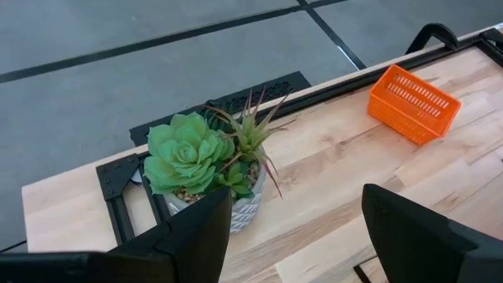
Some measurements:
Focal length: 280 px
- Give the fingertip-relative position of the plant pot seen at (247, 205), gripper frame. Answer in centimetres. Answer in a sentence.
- Relative to the gripper's fingertips, the plant pot is positioned 4.1cm to the left, 12.2cm down and 19.5cm forward.
